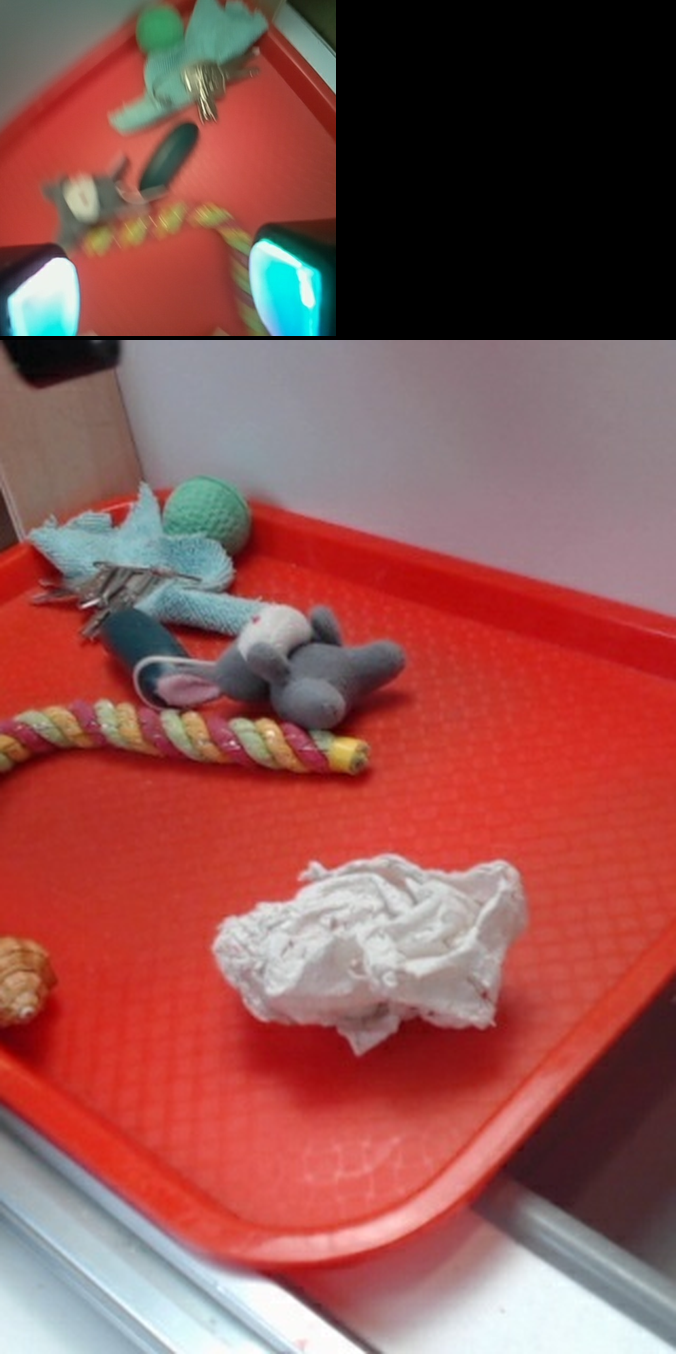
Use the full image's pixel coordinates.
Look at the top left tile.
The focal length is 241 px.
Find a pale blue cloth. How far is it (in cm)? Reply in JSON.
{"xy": [195, 63], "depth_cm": 20.8}
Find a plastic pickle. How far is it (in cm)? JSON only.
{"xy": [169, 155], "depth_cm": 20.6}
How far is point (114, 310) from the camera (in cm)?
21.4
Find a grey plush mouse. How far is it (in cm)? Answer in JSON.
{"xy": [86, 201], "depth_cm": 19.9}
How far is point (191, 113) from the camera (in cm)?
21.5
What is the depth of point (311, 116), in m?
0.21
